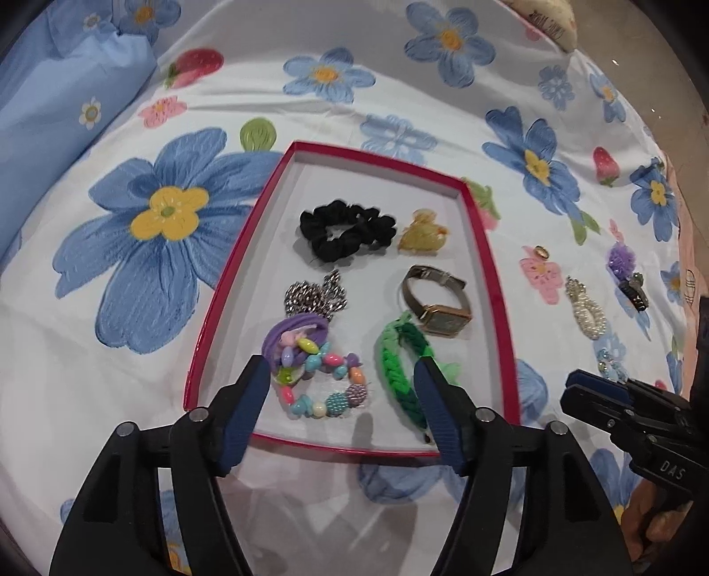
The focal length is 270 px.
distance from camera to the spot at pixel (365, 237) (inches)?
8.8 inches.
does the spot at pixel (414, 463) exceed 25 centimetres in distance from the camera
No.
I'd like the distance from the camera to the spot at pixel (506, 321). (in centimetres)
18.7 centimetres.
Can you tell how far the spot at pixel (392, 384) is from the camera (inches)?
6.5 inches.
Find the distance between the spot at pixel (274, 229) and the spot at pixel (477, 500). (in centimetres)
23.2 centimetres.
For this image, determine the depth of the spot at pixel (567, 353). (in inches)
8.1 inches.
